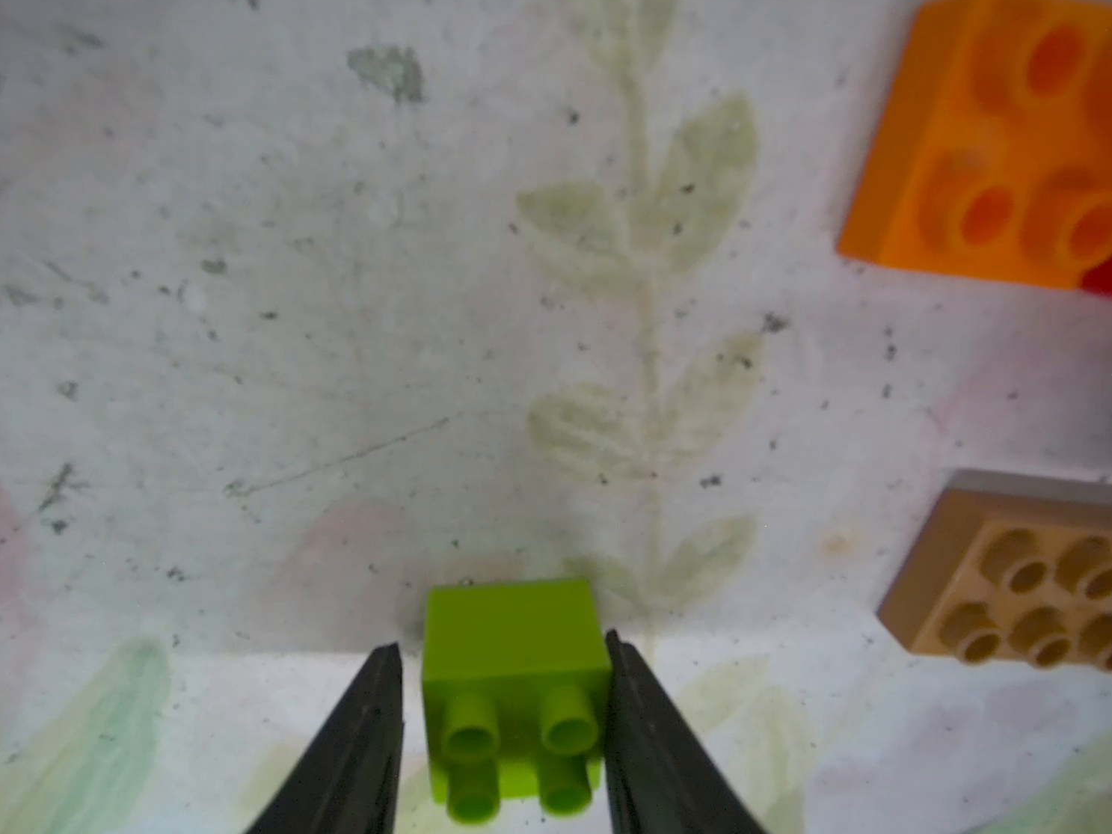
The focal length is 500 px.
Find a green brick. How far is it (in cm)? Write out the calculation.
Position in the image: (515, 654)
Edges: (424, 707), (607, 696)
Apparent size = √((607 - 424)² + (707 - 696)²) = 183 px
Actual size ≈ 3.0 cm
Depth = focal length · actual size / apparent size = 500 · 3.0 / 183 = 8.2 cm
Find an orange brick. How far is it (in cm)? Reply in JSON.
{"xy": [1039, 90], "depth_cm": 6.1}
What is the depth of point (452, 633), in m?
0.09
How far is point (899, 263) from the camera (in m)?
0.07
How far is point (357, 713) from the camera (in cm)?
7.6
